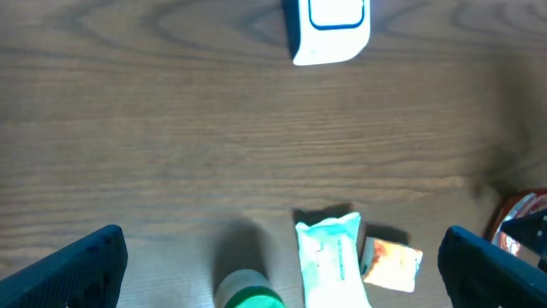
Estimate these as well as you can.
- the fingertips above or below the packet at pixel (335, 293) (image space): Above.
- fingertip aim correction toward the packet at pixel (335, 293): 0.065 m to the right and 0.270 m down.
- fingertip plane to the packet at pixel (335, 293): 0.189 m.
